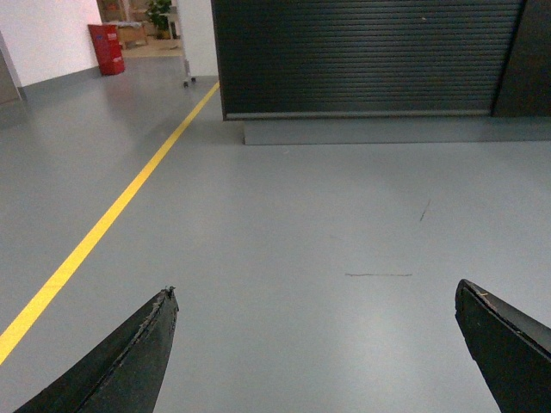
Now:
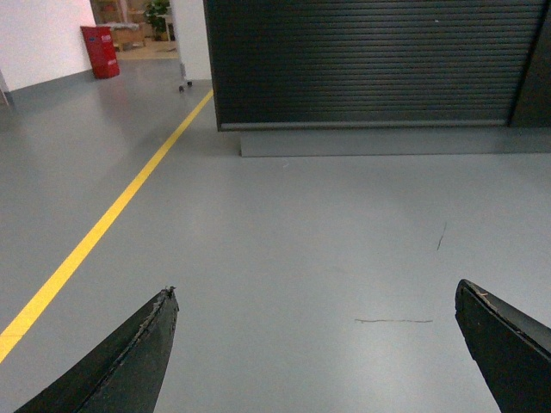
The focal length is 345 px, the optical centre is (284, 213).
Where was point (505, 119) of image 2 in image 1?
[488, 109]
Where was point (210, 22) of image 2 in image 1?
[218, 20]
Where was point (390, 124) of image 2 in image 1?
[383, 114]
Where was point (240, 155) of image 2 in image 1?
[244, 143]
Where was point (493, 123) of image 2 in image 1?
[478, 113]
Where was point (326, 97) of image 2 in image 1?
[324, 89]
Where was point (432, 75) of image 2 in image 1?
[421, 68]
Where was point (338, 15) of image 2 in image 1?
[335, 13]
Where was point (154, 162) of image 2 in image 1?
[165, 149]
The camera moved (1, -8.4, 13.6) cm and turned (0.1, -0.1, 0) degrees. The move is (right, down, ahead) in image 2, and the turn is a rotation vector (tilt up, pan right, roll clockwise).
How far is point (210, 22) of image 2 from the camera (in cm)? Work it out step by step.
Same point in image 1: (218, 20)
Lens distortion: small
With the camera's turn undone = (218, 20) rotated by (-0.1, 0.1, 0) degrees = (219, 21)
Disparity in x = 219 - 210 = 9 px, too small to triangulate
Depth ≈ 138.4 cm
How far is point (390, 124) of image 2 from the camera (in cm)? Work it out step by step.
Same point in image 1: (383, 114)
Lens distortion: small
With the camera's turn undone = (383, 114) rotated by (-0.1, 0.1, 0) degrees = (384, 115)
Disparity in y = 115 - 124 = -9 px, too small to triangulate
Depth ≈ 161.1 cm
